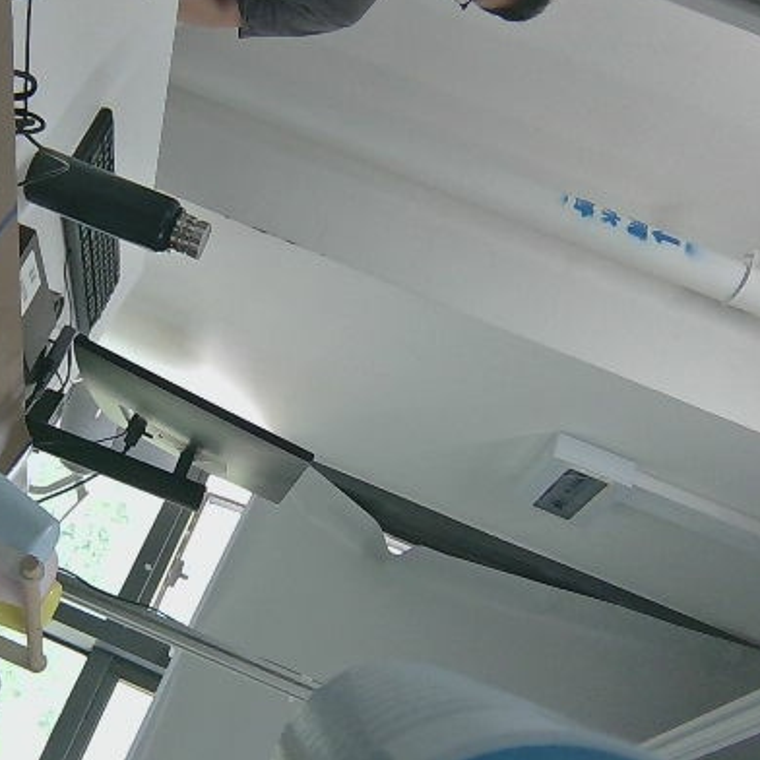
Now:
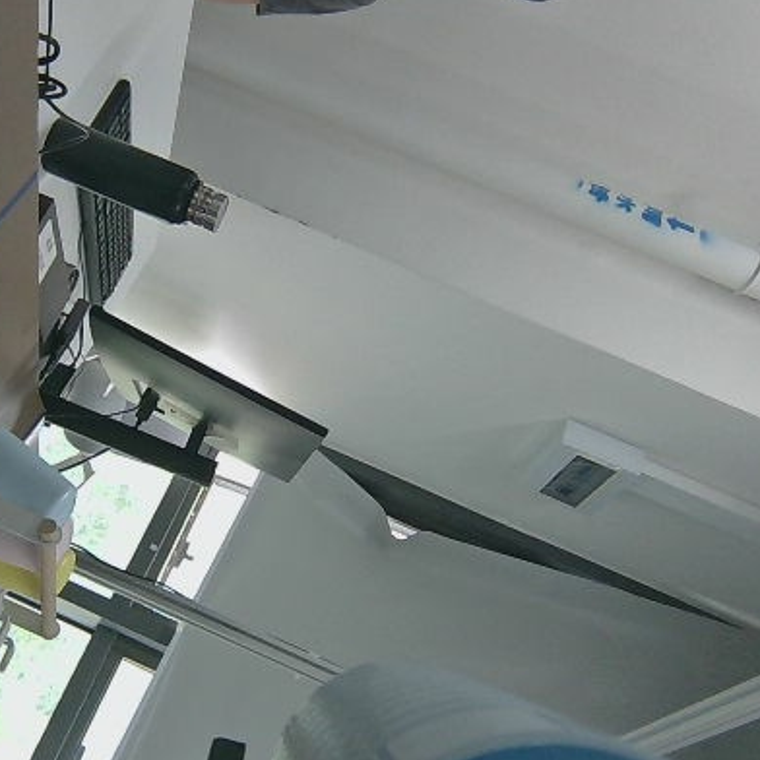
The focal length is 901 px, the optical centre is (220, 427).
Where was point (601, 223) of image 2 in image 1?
[587, 238]
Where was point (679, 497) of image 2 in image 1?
[672, 508]
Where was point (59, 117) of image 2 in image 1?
[38, 150]
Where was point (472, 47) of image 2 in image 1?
[455, 66]
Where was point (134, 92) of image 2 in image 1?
[117, 120]
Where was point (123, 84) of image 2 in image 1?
[105, 112]
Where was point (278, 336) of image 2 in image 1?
[269, 355]
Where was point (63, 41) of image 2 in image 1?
[40, 75]
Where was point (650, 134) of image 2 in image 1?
[634, 149]
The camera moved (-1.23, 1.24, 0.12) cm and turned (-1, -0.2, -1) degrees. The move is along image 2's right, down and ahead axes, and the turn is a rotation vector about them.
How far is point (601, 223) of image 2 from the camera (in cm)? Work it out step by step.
In image 1: (587, 238)
Lens distortion: small
With the camera's turn undone = (587, 238) rotated by (1, 0.2, 1) degrees = (595, 228)
Shift in x = 595 − 601 = -6 px, too small to triangulate
Depth by eye ≈ 242.5 cm
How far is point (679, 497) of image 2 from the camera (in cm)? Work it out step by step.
In image 1: (672, 508)
Lens distortion: small
With the camera's turn undone = (672, 508) rotated by (1, 0.2, 1) degrees = (674, 500)
Shift in x = 674 − 679 = -5 px, too small to triangulate
Depth by eye ≈ 260.5 cm
